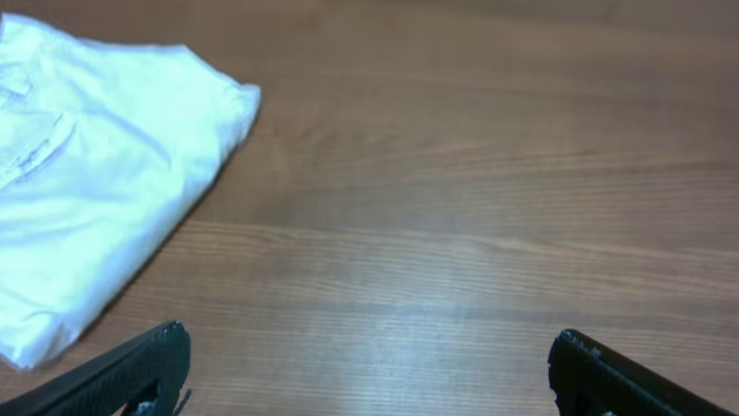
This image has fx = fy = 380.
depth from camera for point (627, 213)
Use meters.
Approximately 0.406 meters.
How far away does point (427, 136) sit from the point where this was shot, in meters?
Approximately 0.433 meters.
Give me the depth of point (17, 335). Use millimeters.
Approximately 265 millimeters.
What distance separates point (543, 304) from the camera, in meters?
Approximately 0.350 meters.
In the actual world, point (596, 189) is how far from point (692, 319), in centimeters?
Approximately 15.0 centimeters.
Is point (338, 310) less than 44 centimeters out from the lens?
Yes.
